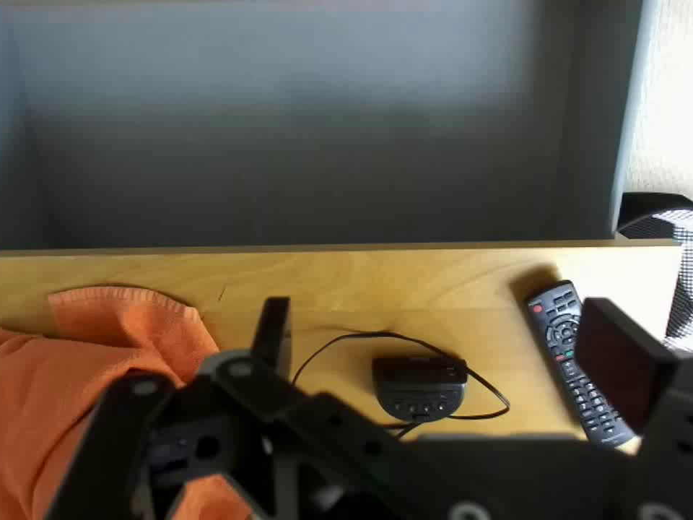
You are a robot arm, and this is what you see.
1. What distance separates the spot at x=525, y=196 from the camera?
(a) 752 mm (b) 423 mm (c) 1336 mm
a
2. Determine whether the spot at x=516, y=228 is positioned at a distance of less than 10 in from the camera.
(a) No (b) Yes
a
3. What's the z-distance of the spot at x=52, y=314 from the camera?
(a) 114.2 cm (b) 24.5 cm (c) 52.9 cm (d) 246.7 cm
c
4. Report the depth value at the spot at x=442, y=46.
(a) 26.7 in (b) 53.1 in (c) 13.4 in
a
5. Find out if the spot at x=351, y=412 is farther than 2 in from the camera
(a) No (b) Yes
b
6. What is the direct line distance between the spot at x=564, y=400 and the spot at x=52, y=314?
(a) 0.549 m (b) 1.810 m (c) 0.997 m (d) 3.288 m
a
